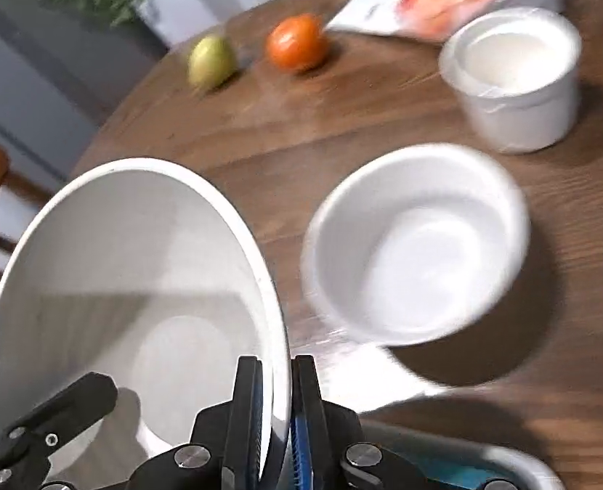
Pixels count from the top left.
The depth of the white pot at (516, 75) is 26.6 cm.
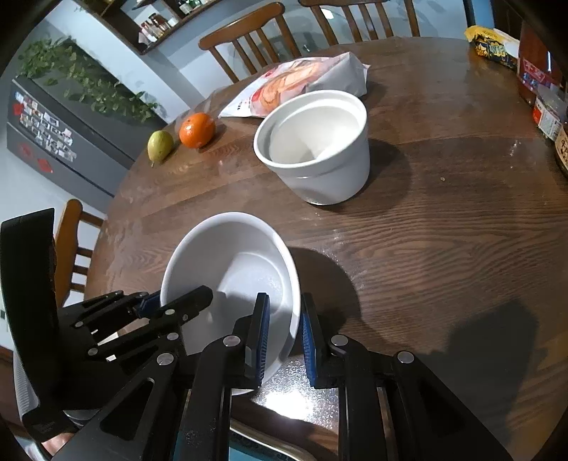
The depth of the deep white pot at (316, 145) is 17.8 cm.
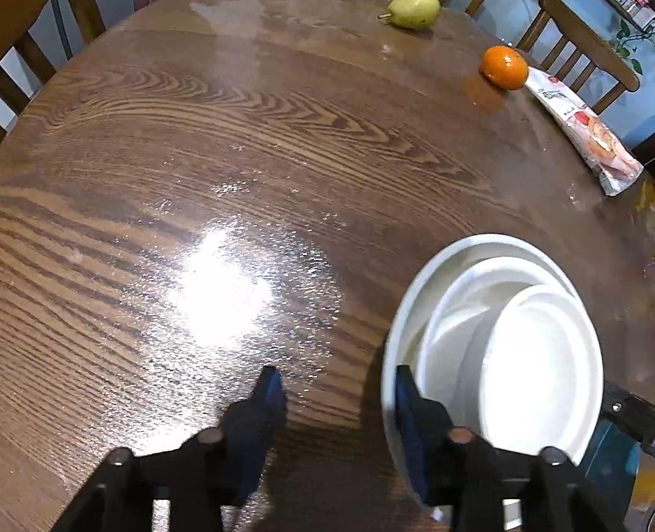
The depth of the round wooden table at (141, 205) is 16.4 cm.
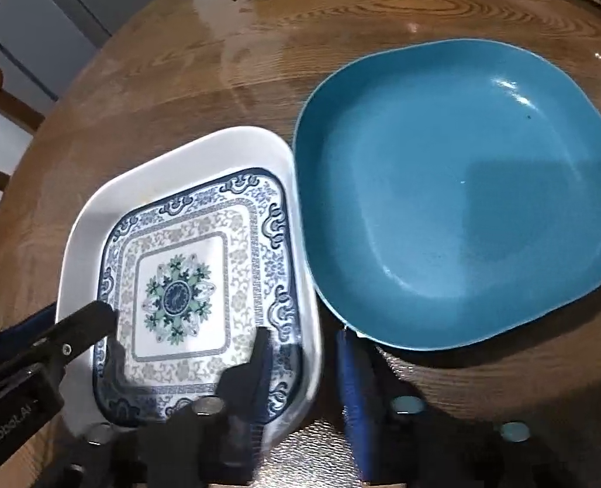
The depth of the blue plate at (465, 196) is 13.3 cm.
